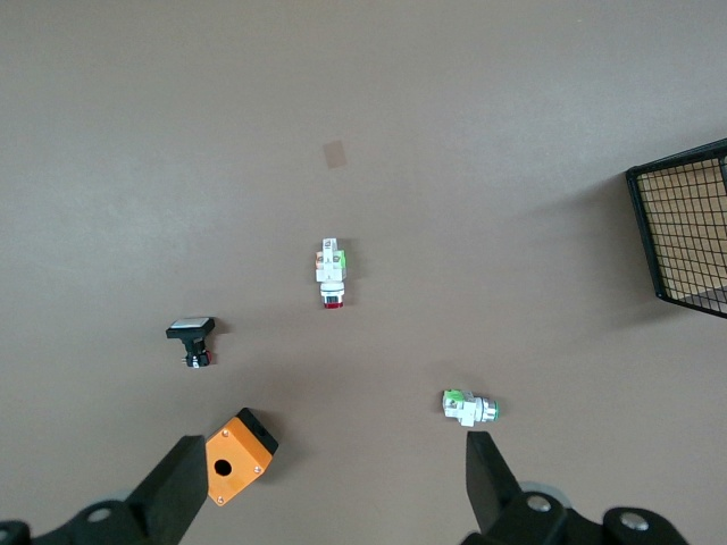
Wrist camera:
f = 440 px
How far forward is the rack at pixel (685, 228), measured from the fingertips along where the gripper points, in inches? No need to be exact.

Approx. 11 in.

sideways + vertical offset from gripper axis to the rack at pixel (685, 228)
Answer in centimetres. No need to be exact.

You'd move 33 cm right and 9 cm up.

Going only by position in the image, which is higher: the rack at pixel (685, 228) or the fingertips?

In the image, the rack at pixel (685, 228) appears higher than the fingertips.

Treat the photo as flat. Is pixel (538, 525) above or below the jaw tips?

Pixel (538, 525) appears below the jaw tips in the photo.

